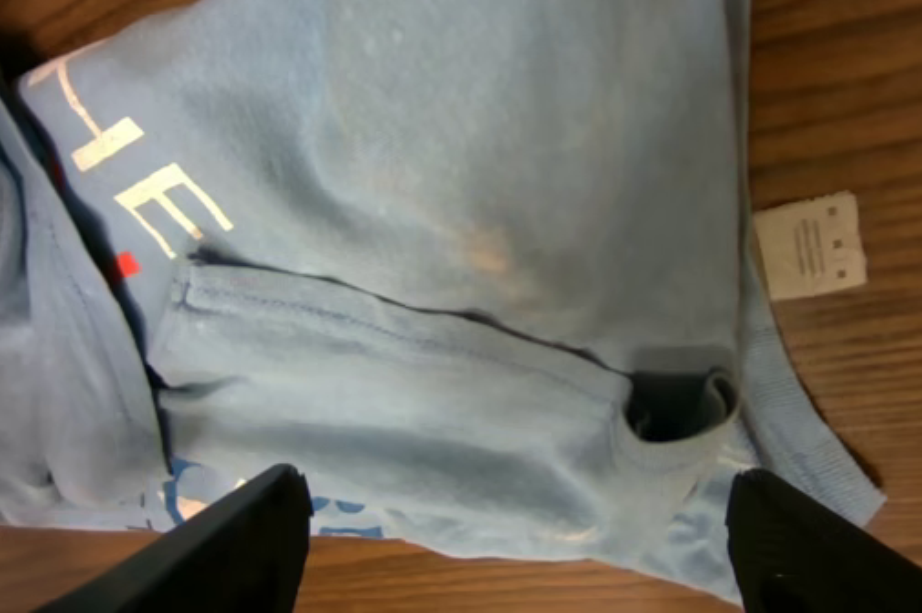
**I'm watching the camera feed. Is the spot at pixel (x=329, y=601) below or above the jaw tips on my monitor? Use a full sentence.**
The spot at pixel (x=329, y=601) appears below the jaw tips in the picture.

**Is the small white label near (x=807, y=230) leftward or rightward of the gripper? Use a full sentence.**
To reach the small white label near (x=807, y=230), the hand has to go right.

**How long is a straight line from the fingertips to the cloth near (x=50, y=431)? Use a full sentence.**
The cloth near (x=50, y=431) is located 20.8 cm from the end effector's fingertips.

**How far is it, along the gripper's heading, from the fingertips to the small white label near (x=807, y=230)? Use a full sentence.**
The forward distance from the fingertips along the tool axis to the small white label near (x=807, y=230) is 6.6 cm.

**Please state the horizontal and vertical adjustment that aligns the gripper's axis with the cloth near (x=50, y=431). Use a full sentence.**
To center the cloth near (x=50, y=431) on the tool axis, the gripper moves 17.0 cm left and 6.7 cm down.

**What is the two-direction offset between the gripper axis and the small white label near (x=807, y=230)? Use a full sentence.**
To line the gripper up with the small white label near (x=807, y=230) in its own frame, it should move 7.1 cm right and 2.3 cm up.

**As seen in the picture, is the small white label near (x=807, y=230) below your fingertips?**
No.

